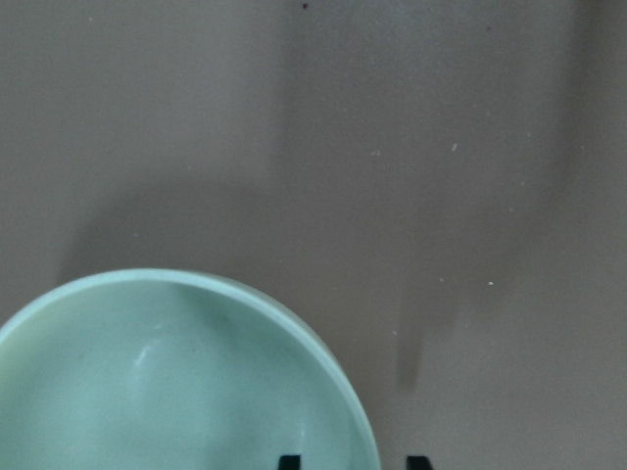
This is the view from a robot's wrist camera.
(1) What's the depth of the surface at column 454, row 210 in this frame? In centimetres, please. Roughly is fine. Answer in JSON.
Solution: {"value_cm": 18}
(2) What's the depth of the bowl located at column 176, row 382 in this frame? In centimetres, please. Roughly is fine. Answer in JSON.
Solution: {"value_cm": 19}
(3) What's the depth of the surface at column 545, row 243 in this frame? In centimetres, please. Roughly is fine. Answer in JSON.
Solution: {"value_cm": 17}
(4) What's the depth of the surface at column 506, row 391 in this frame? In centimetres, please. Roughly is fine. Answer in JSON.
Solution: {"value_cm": 18}
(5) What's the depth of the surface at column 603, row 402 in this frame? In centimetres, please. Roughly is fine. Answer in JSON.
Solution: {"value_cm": 18}
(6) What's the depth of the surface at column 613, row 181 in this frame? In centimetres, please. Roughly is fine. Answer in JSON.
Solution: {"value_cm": 17}
